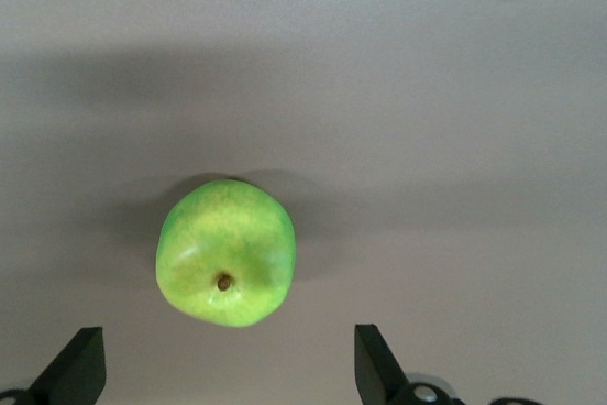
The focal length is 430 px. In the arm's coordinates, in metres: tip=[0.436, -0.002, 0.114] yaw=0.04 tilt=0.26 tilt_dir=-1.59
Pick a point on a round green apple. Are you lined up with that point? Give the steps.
Round green apple: pixel (225, 252)
Spot straight below the gripper: (236, 259)
Error right in the picture ≈ -0.005 m
Error up in the picture ≈ 0.004 m
Picture right, in the arm's axes = (cos(yaw), sin(yaw)) = (cos(0.04), sin(0.04)) = (0.999, 0.040)
Picture up, in the arm's axes = (-sin(yaw), cos(yaw)) = (-0.040, 0.999)
Move = error right × picture right + error up × picture up = -0.005 × (0.999, 0.040) + 0.004 × (-0.040, 0.999) = (-0.005, 0.004) m
New position = tip + move = (0.436, -0.002) + (-0.005, 0.004) = (0.431, 0.002) m
Length of the move = √((-0.005)² + 0.004²) = 0.006 m
Lined up (within 0.02 m)? 0.006 < 0.02, so yes
